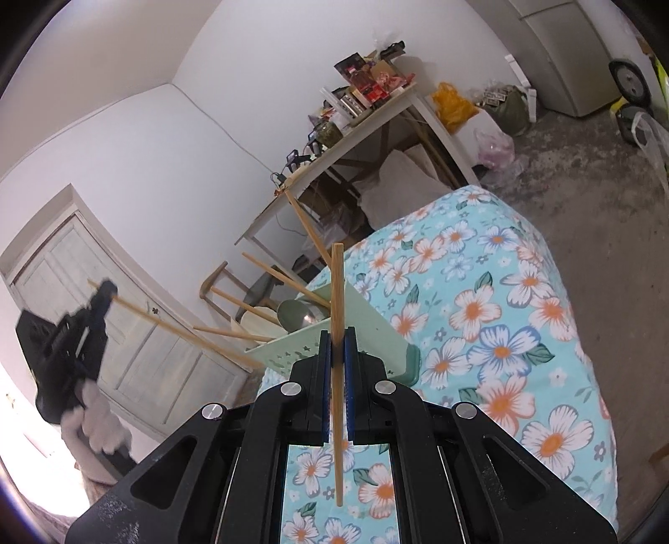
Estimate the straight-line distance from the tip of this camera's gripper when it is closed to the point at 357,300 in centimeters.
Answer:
13.0

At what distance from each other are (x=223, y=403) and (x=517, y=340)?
1945 mm

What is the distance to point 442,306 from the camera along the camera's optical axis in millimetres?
310

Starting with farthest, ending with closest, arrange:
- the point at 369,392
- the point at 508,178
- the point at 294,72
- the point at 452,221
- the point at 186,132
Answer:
the point at 186,132 → the point at 294,72 → the point at 508,178 → the point at 452,221 → the point at 369,392

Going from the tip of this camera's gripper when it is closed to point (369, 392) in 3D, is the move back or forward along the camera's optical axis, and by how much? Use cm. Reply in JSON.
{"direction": "back", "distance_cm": 5.1}

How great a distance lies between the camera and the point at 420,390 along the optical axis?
254 millimetres

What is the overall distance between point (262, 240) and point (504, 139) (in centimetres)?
194.8

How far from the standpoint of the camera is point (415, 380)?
0.272m

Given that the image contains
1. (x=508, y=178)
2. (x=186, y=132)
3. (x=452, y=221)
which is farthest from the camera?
(x=186, y=132)

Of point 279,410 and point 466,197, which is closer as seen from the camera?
point 279,410

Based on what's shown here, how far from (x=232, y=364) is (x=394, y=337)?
1.847 m

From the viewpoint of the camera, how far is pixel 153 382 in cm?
126.1

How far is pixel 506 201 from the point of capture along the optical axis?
1.059m

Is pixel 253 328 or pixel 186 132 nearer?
pixel 253 328

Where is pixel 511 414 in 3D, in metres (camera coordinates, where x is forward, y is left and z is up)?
(0.164, -0.148, -0.122)

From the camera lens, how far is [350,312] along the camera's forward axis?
241mm

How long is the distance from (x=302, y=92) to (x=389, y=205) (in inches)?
55.22

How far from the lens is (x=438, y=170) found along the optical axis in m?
1.382

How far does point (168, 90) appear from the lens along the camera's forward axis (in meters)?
1.786

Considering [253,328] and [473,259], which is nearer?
[473,259]

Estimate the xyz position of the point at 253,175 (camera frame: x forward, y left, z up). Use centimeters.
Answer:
(232.0, 87.7, 99.6)

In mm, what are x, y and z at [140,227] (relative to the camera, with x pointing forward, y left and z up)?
(1354, 1389, 333)

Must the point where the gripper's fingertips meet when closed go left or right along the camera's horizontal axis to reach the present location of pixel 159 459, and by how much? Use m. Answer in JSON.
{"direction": "left", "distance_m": 0.049}

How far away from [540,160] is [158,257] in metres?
2.434

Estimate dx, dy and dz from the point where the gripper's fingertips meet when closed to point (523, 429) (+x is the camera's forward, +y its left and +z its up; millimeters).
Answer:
(16, -151, -93)

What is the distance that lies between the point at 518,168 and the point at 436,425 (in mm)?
1507

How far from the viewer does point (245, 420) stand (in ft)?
0.222
